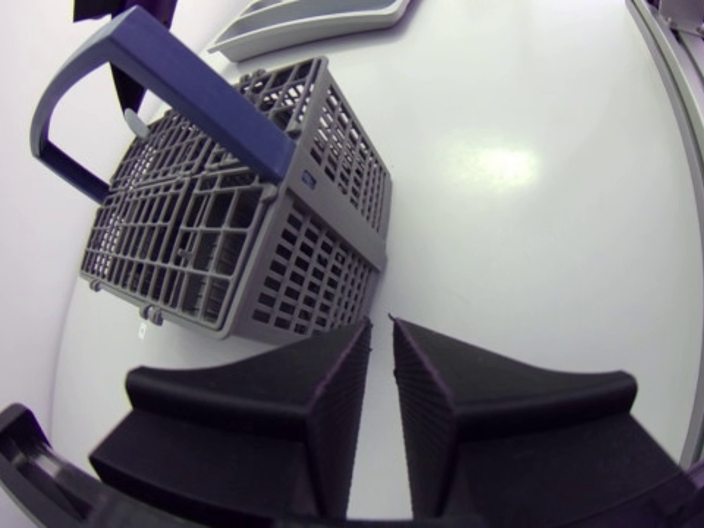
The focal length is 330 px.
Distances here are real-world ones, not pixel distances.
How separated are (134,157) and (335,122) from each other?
0.19 metres

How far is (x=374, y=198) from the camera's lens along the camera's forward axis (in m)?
0.21

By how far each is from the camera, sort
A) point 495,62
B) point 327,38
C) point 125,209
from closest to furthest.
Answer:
point 125,209, point 495,62, point 327,38

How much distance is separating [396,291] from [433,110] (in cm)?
16.0

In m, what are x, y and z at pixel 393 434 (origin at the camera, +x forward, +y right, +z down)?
(0.187, 0.024, 0.107)

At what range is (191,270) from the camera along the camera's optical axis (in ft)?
0.43

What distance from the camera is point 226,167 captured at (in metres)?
0.15

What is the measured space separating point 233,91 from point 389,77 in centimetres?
24.9

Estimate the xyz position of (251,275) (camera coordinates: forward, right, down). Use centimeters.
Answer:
(12.0, -3.7, 0.4)

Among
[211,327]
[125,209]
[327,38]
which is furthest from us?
[327,38]

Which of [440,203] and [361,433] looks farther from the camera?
[440,203]

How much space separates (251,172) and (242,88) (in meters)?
0.08

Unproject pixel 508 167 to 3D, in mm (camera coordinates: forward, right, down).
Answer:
(211, 111, -68)

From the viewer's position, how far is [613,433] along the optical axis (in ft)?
0.11

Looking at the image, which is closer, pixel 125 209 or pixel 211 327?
pixel 211 327

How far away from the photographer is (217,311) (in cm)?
12.3

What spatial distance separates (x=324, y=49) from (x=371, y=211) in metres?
0.31

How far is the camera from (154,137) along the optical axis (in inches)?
8.60

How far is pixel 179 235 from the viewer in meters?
0.15

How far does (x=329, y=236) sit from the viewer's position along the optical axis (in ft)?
0.55

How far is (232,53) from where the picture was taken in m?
0.46

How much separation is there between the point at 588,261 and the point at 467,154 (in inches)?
4.71
